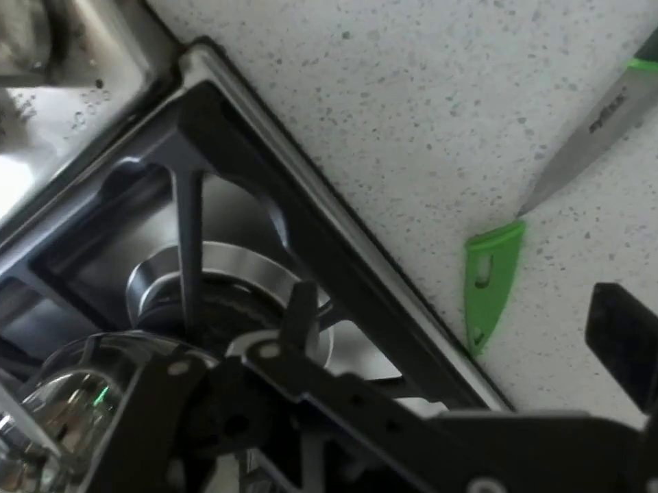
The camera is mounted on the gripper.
Judge whether the surface at 515,218 lies more than 60 cm away from the camera. (Y/N) N
How much distance lies between the surface at 114,278 and the surface at 287,176, point to point? Tell me briefly. 19.5 cm or so.
How much deeper does the surface at 476,216 sit in the image than the surface at 649,140? Tell me briefly. 3.8 cm more distance.
From where this photo was taken, how far away is the surface at 287,176? Answer in a sentence. That's 25.6 cm.
Compute the depth of the surface at 349,270 in camera coordinates. Tell me briefly. About 25.7 cm.
Figure out the depth difference between the surface at 114,278 and the closer surface at 212,308
Answer in a sentence. The surface at 114,278 sits 5.3 cm further back.
So how far is the surface at 476,216 from the surface at 515,218? Tell me briefly. Somewhere around 2.0 cm.
